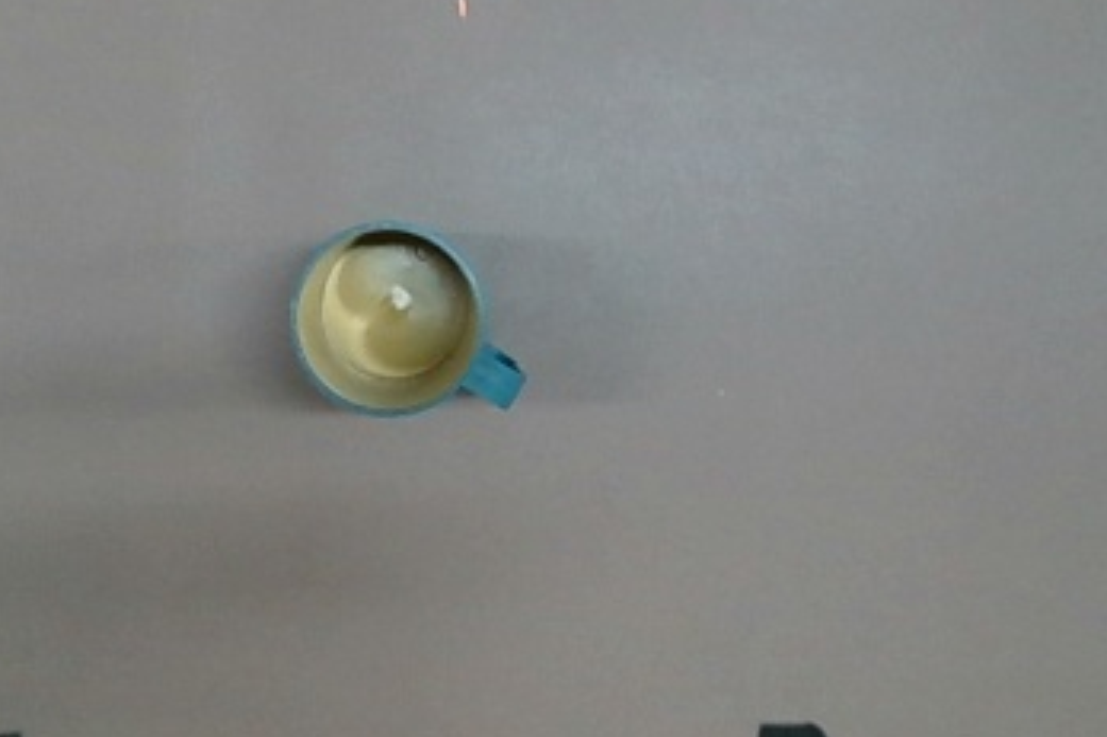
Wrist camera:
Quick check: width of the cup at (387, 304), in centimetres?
8.8 cm
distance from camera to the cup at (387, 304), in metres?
0.586 m
